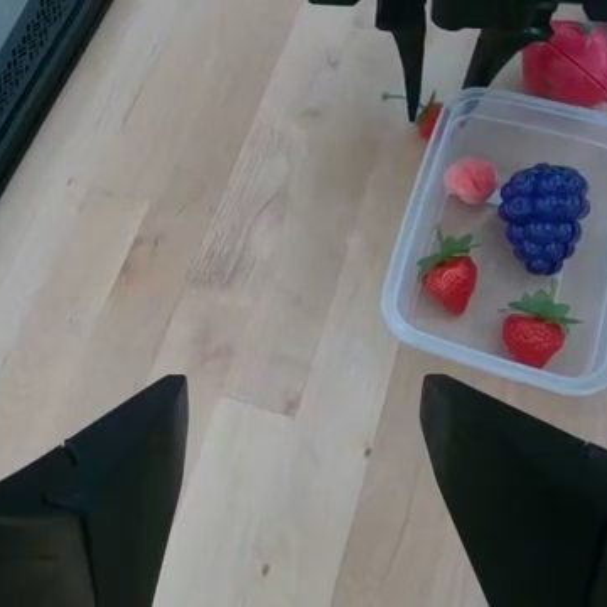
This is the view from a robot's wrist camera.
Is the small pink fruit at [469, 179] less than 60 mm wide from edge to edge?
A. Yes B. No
A
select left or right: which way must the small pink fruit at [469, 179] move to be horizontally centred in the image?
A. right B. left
B
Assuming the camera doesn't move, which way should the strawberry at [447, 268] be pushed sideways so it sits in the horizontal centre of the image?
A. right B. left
B
